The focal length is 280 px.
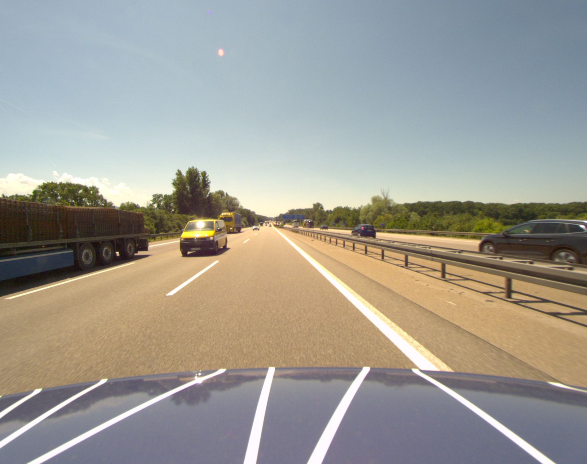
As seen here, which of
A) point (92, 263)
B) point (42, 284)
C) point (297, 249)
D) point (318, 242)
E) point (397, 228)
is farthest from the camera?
point (397, 228)

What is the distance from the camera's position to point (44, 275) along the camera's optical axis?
8.00 metres

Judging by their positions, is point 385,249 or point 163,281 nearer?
point 163,281

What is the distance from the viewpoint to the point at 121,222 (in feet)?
41.7

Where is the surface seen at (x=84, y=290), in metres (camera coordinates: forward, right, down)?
(7.23, -5.72, 1.61)

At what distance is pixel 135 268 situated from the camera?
10994 millimetres

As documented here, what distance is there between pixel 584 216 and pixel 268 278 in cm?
3364

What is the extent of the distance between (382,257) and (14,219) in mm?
13431

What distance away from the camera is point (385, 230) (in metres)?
25.7

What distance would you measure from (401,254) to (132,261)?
39.6 feet

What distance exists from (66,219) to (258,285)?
7.33 m

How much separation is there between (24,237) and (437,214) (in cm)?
5080

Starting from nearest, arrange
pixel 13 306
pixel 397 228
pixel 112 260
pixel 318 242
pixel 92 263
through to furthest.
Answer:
pixel 13 306
pixel 92 263
pixel 112 260
pixel 318 242
pixel 397 228

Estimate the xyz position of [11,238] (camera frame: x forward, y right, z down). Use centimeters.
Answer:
(705, -772, 18)

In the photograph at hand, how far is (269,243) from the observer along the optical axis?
2344cm

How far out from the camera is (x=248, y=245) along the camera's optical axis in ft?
69.1

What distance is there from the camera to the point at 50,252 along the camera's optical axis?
8.37 metres

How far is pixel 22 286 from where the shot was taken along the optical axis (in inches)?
313

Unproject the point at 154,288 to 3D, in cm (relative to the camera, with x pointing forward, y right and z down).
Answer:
(736, -381, 154)

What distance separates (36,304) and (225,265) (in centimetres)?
604

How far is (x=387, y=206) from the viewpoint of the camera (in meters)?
79.7

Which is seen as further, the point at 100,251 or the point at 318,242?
the point at 318,242

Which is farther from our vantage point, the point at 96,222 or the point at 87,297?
the point at 96,222
